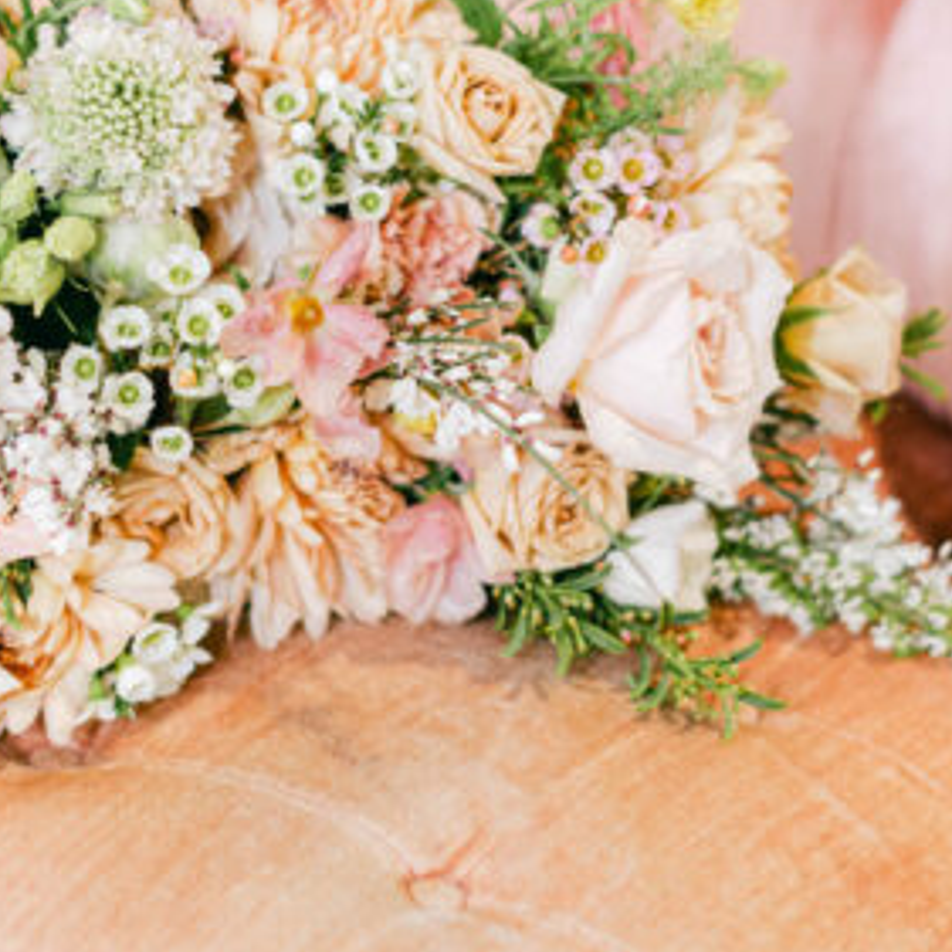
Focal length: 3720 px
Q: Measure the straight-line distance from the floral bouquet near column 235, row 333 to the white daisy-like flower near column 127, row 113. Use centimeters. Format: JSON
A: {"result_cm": 6.6}
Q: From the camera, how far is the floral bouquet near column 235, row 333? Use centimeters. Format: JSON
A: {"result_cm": 95.1}
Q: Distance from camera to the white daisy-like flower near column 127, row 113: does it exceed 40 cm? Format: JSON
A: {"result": true}
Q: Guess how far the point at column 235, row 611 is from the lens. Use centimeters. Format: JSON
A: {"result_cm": 100.0}
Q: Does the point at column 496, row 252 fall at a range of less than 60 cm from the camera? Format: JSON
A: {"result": false}
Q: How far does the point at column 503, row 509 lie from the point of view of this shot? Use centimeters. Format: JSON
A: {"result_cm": 96.4}
